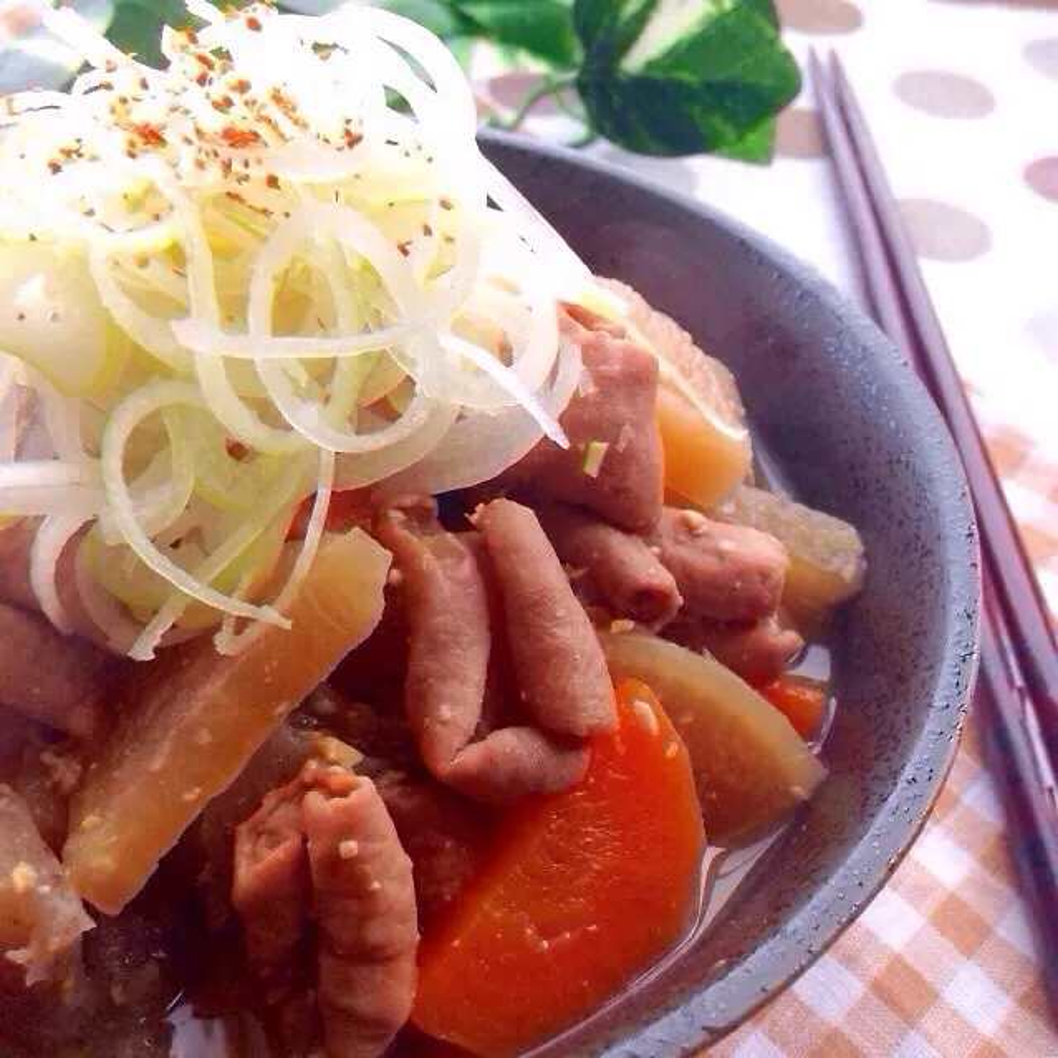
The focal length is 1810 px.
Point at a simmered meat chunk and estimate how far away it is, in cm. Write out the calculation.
Position in the image: (547, 626)
Opposite edges: (499, 500), (586, 734)
Apparent size = sqrt((586 - 499)^2 + (734 - 500)^2) = 250 px
Real size: about 3.2 cm
Distance from the camera = focal length * real size / apparent size = 1810 * 3.2 / 250 = 23.2 cm
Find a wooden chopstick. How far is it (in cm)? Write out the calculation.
Position in the image: (865, 224)
Opposite edges: (812, 52), (918, 373)
Apparent size = sqrt((918 - 812)^2 + (373 - 52)^2) = 338 px
Real size: about 6.8 cm
Distance from the camera = focal length * real size / apparent size = 1810 * 6.8 / 338 = 36.4 cm
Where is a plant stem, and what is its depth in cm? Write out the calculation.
Position in the image: (537, 96)
Opposite edges: (502, 126), (573, 73)
Apparent size = sqrt((573 - 502)^2 + (126 - 73)^2) = 89 px
Real size: about 1.9 cm
Distance from the camera = focal length * real size / apparent size = 1810 * 1.9 / 89 = 38.6 cm
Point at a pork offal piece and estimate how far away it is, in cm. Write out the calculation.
Position in the image: (461, 666)
Opposite edges: (398, 500), (510, 802)
Apparent size = sqrt((510 - 398)^2 + (802 - 500)^2) = 322 px
Real size: about 4.1 cm
Distance from the camera = focal length * real size / apparent size = 1810 * 4.1 / 322 = 23.0 cm
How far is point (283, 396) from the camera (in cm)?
22.3
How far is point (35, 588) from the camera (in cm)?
22.6
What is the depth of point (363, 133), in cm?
23.1
